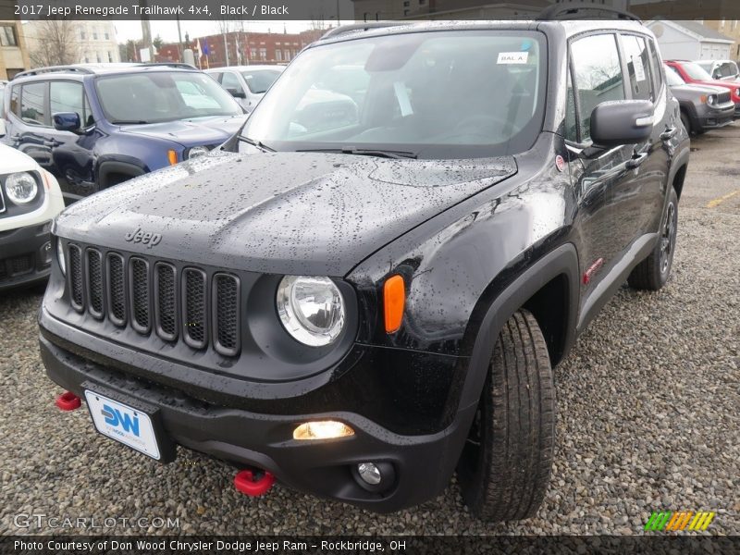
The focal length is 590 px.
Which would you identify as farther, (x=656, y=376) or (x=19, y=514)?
(x=656, y=376)

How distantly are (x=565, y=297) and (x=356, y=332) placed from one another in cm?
102

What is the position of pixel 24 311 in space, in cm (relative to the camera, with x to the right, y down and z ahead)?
(-250, 24, 431)

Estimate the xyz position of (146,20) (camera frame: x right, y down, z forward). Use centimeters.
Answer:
(-723, -831, 1925)

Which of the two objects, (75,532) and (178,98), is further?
(178,98)

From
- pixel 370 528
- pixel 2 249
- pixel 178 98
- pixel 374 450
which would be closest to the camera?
pixel 374 450

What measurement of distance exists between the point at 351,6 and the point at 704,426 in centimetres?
4362

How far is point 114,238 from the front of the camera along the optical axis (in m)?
1.95

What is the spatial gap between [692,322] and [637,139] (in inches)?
76.0

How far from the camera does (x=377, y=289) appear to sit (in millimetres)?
1589

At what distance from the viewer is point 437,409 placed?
1.65 metres

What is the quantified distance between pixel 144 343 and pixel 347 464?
0.75 m

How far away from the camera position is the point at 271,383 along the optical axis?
5.38 ft

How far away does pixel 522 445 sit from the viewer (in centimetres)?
190

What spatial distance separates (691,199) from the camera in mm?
7855

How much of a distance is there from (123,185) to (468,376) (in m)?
1.69

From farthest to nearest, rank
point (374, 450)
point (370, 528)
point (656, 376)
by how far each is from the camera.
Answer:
point (656, 376)
point (370, 528)
point (374, 450)

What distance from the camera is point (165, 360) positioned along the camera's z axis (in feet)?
5.92

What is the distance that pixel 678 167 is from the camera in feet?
13.5

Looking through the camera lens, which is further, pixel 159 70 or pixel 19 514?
pixel 159 70

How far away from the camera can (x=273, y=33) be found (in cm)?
6247

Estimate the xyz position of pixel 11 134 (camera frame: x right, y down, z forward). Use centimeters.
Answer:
(-409, -163, 678)

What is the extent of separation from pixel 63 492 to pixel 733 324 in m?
3.88
